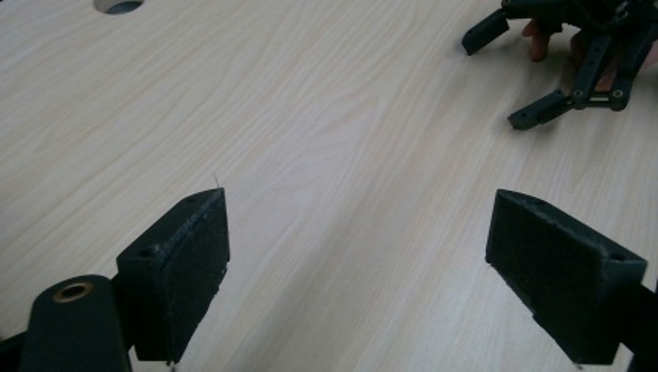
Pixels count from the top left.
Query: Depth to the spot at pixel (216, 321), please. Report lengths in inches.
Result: 7.9 in
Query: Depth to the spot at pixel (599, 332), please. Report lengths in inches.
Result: 2.6 in
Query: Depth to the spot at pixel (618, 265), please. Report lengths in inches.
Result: 2.5 in
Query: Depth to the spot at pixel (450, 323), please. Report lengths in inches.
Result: 8.2 in
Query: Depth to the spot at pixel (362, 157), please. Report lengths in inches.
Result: 10.3 in
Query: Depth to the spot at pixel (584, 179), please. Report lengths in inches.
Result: 10.4 in
